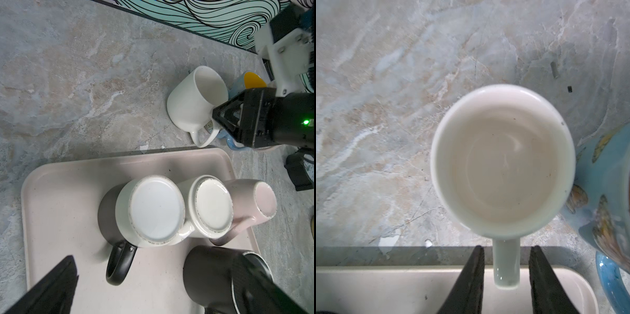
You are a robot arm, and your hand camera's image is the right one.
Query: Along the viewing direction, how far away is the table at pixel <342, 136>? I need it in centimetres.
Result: Roughly 21.3 centimetres.
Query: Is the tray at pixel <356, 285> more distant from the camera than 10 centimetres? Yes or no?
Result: yes
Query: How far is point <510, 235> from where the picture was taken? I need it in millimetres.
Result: 91 millimetres or so.
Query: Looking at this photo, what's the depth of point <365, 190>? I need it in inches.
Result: Roughly 8.0 inches.
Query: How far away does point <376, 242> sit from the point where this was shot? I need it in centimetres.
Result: Around 19.4 centimetres.
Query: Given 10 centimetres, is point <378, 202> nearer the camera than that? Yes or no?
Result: no
